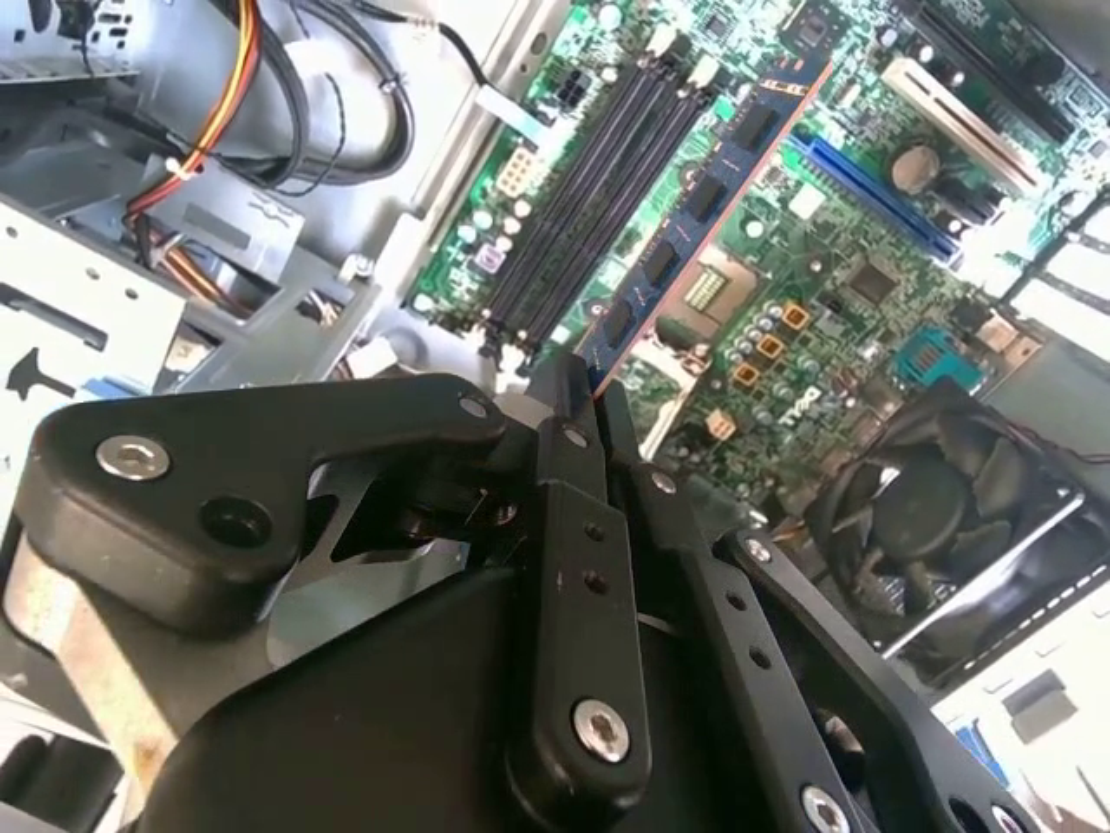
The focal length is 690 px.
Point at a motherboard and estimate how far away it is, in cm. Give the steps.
Location: (942, 146)
Endpoints: (543, 65), (1033, 348)
Apparent size = √((1033 - 543)² + (348 - 65)²) = 566 px
Real size ≈ 25.2 cm
Depth = focal length × real size / apparent size = 690 × 25.2 / 566 = 30.7 cm
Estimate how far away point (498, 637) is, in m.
0.077
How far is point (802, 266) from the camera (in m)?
0.325
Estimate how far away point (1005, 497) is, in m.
0.244
